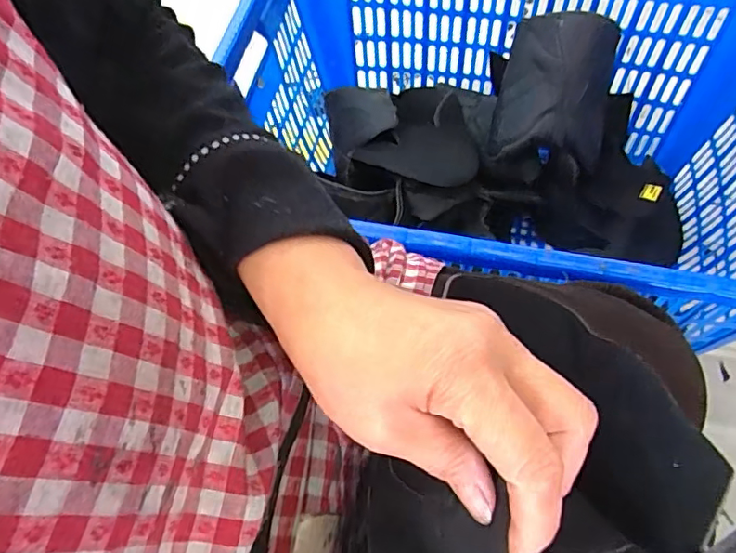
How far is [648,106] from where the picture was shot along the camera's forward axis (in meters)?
0.908

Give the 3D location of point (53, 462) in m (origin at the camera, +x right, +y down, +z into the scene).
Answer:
(-0.084, 0.050, 0.155)

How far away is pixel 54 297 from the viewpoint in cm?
15.9

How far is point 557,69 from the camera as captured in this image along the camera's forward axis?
73.6 centimetres

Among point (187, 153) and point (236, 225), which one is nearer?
point (236, 225)

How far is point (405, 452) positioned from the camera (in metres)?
0.226

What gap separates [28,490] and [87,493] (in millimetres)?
17

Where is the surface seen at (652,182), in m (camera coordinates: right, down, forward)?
(0.440, -0.145, 0.819)

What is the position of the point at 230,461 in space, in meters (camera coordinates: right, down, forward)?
(-0.054, 0.073, 0.226)

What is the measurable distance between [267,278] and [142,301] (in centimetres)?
6.5

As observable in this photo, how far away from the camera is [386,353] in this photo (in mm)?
209

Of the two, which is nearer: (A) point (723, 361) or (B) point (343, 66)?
(A) point (723, 361)

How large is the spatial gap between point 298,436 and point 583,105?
0.633 metres

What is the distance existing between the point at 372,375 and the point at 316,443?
124 mm

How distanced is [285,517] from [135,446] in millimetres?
136

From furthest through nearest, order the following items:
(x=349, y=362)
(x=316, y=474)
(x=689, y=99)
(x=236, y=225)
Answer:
(x=689, y=99) → (x=316, y=474) → (x=236, y=225) → (x=349, y=362)

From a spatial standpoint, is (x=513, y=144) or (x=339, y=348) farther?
(x=513, y=144)

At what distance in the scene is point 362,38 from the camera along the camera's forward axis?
0.928 metres

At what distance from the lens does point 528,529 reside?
7.72 inches

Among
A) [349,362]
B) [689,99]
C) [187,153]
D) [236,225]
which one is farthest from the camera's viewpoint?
[689,99]

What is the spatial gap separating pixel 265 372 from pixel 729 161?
0.846 m

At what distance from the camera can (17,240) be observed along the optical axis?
0.153m

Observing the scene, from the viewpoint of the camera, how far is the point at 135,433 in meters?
0.176
